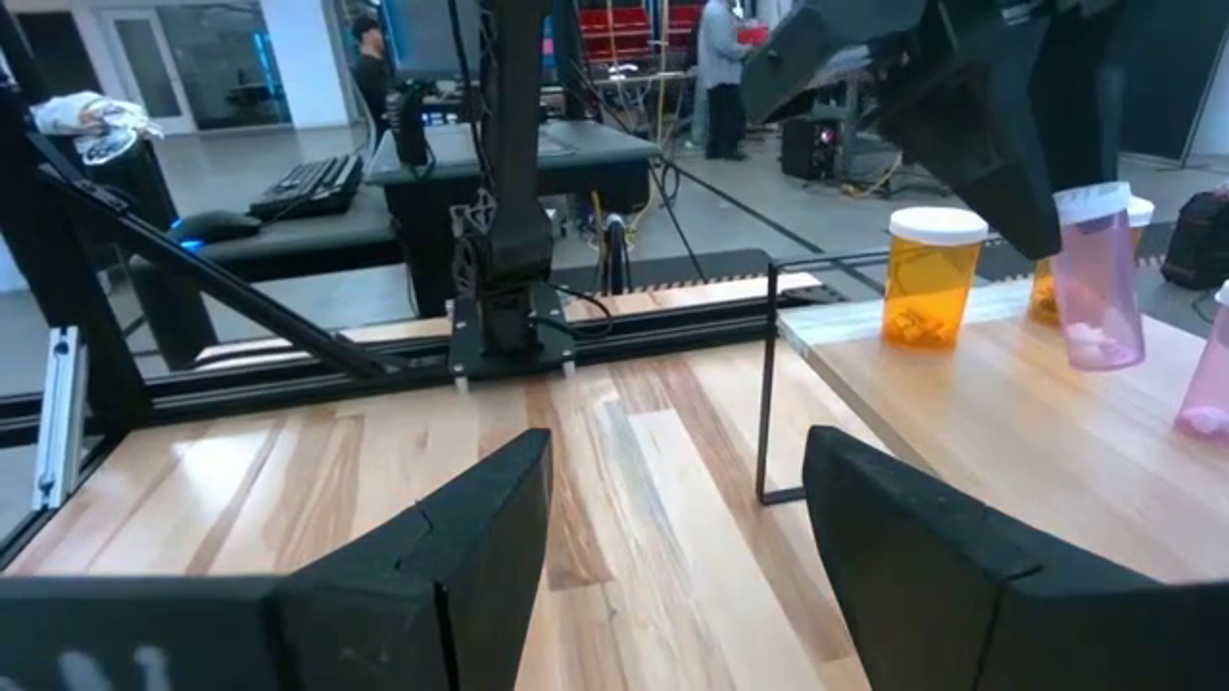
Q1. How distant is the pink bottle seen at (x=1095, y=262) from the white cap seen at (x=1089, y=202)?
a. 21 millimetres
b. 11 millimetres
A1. a

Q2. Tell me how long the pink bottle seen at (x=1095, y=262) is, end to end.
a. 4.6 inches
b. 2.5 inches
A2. b

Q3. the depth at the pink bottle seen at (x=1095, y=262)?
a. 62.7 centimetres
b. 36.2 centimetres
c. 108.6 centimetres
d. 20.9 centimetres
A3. d

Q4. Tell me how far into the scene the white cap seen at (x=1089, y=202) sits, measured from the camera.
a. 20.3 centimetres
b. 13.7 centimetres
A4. a

